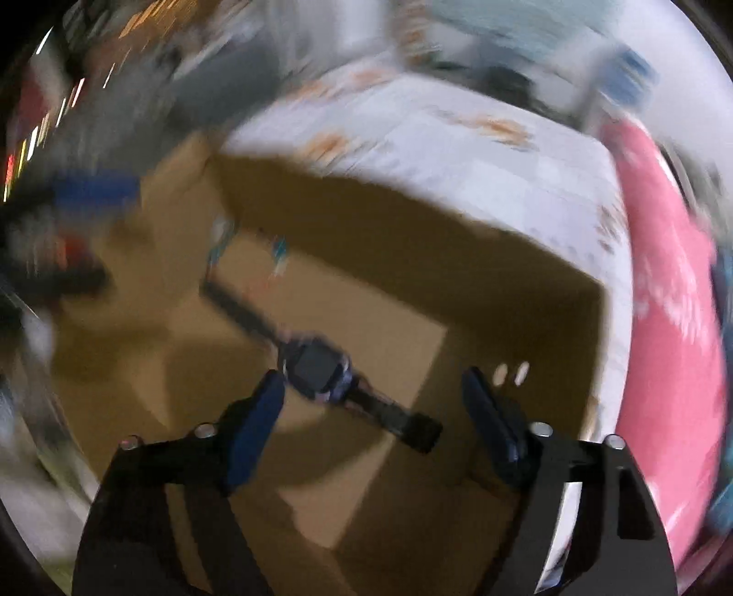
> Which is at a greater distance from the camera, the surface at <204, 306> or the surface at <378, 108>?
surface at <378, 108>
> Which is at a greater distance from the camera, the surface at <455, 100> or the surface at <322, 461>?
surface at <455, 100>
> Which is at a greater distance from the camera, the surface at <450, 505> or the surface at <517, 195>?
surface at <517, 195>
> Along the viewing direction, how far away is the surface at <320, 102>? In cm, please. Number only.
31.2
